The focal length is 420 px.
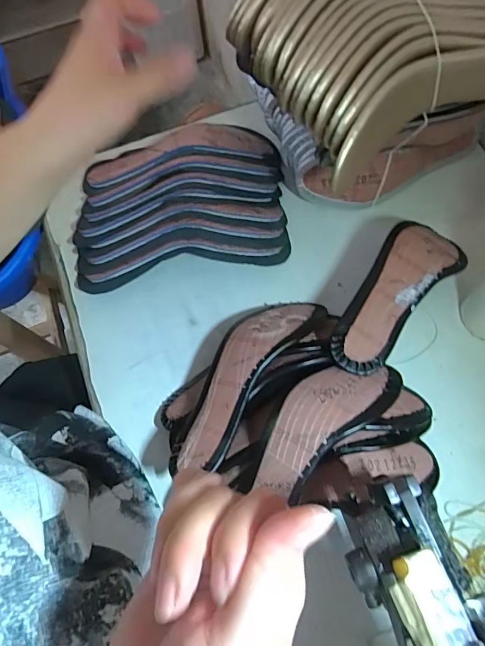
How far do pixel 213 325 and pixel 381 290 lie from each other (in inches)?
6.96

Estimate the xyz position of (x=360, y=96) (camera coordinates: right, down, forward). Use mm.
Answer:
(87, -167, 310)

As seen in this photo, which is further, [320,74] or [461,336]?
[461,336]

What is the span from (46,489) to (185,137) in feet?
1.314

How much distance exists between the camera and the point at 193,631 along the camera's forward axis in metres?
0.156

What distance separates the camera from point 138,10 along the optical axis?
12.77 inches

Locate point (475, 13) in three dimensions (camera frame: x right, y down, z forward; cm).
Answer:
(18.1, -24.1, 32.7)

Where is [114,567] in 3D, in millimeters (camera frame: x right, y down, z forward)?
(-81, 155, 264)

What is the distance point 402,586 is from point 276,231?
344 millimetres

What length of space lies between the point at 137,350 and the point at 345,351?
21.8 cm

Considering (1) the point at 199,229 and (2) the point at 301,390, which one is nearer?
(2) the point at 301,390

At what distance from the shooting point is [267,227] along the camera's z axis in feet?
1.488

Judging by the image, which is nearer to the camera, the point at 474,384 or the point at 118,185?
the point at 474,384

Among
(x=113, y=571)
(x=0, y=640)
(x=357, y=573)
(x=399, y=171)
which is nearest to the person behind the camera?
(x=0, y=640)

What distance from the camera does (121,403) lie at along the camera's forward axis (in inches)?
16.88

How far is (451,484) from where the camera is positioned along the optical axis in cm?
38.3

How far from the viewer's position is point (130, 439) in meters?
0.416

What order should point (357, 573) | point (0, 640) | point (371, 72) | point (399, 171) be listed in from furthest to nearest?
1. point (399, 171)
2. point (371, 72)
3. point (357, 573)
4. point (0, 640)

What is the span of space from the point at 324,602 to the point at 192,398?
22.1 centimetres

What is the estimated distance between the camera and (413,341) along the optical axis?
42.6 cm

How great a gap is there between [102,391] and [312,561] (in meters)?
0.267

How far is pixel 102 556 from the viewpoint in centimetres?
26.7

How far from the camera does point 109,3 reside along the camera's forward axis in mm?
306
